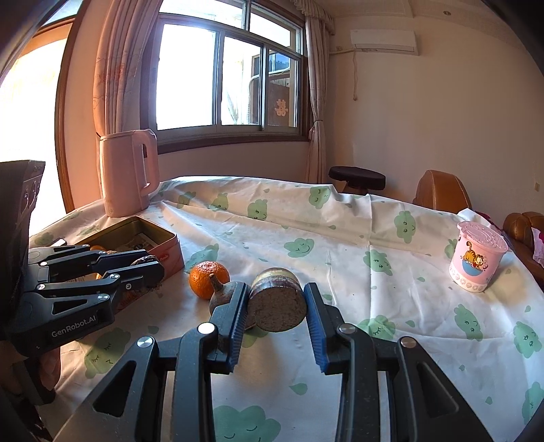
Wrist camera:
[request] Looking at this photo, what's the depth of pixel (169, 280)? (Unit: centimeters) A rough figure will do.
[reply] ~24 cm
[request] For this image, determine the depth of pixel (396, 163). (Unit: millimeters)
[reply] ~1966 mm
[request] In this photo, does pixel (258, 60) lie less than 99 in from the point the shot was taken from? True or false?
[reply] true
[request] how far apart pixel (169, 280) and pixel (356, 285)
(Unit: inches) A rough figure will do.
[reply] ~9 in
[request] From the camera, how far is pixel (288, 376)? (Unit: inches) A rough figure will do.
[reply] ~6 in
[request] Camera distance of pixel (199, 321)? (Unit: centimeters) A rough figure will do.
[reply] ~19 cm
